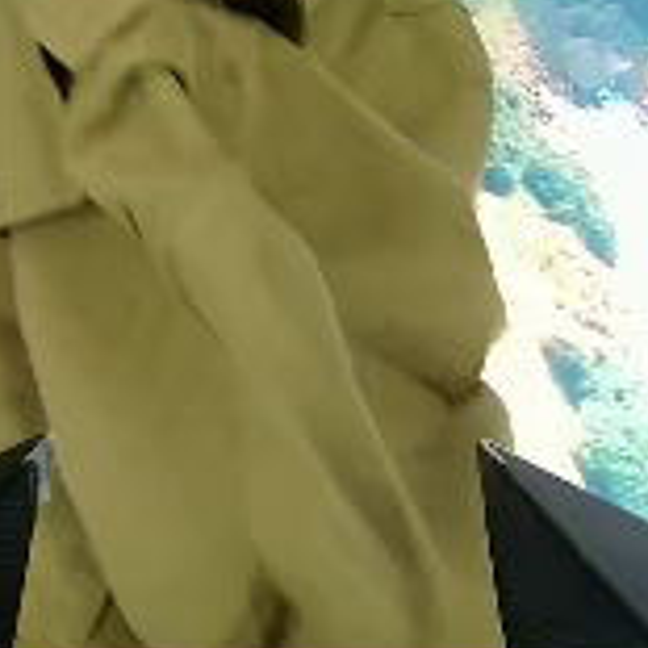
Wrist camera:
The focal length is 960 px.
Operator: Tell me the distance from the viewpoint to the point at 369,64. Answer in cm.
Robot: 53.4 centimetres
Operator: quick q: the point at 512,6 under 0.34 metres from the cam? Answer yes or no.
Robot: No
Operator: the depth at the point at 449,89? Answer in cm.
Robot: 52.6 centimetres
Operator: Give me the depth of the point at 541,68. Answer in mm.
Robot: 528 millimetres
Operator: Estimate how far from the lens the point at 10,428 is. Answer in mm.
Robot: 453 millimetres
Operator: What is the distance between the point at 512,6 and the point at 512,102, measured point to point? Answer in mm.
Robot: 62 millimetres
